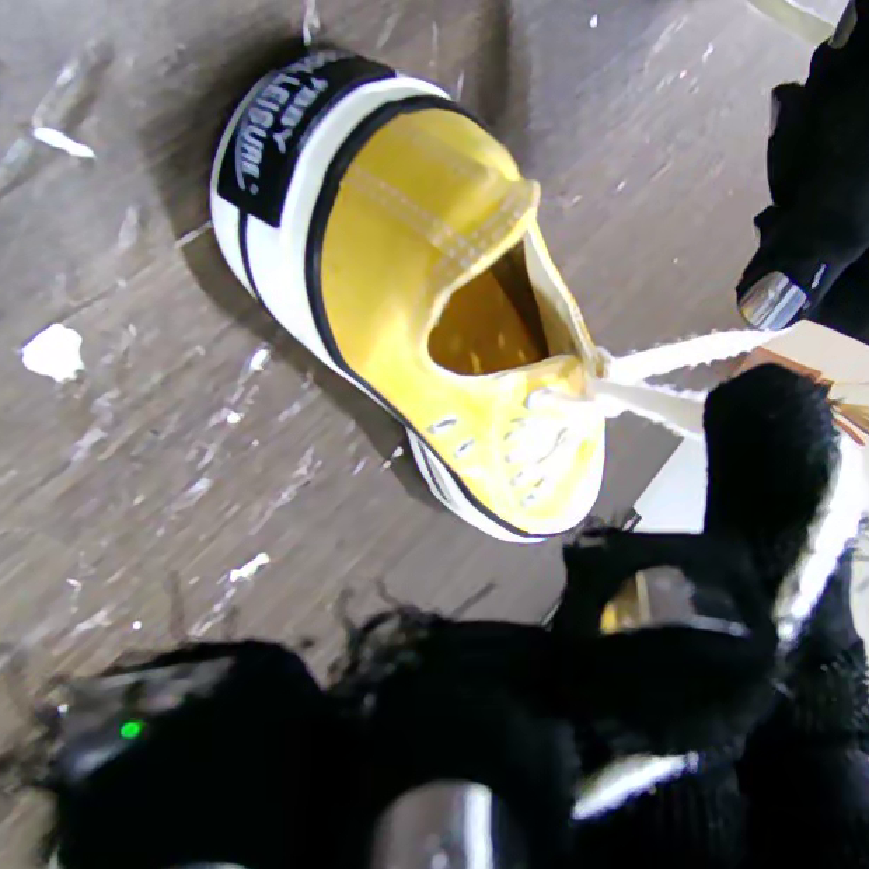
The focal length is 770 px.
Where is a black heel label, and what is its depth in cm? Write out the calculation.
Pixel: (299, 93)
Edge pixels: (231, 202), (346, 54)
Size in the image = sqrt((346 - 231)^2 + (202 - 54)^2) = 187 px
Physical size ≈ 4.3 cm
Depth = focal length * physical size / size in the image = 770 * 4.3 / 187 = 17.7 cm
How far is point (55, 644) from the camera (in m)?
0.201
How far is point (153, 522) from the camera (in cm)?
21.2
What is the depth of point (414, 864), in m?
0.061
